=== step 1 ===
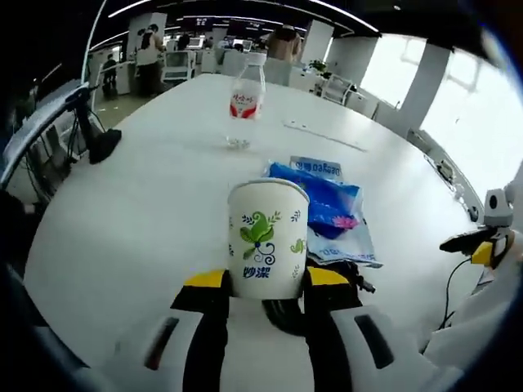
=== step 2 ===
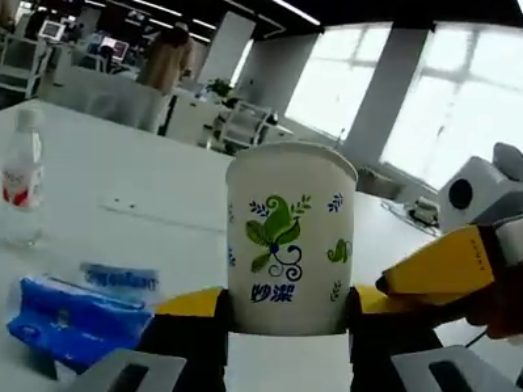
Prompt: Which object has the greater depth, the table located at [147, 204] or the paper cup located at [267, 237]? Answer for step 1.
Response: table

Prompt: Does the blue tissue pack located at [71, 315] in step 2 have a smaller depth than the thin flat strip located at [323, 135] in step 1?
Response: Yes

